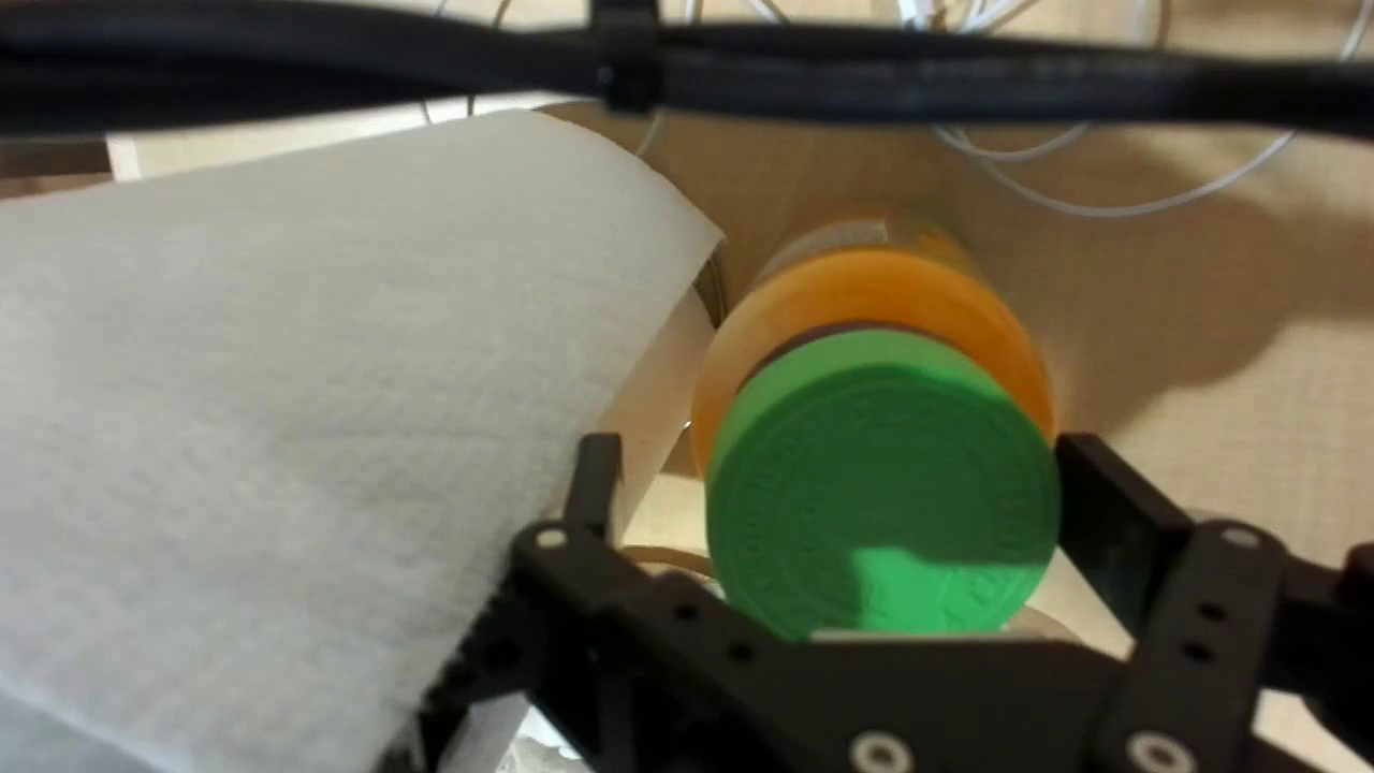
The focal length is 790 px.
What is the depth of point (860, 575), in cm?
15.4
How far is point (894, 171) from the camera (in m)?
0.313
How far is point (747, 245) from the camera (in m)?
0.336
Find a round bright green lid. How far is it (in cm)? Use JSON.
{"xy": [885, 479], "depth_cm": 14.8}
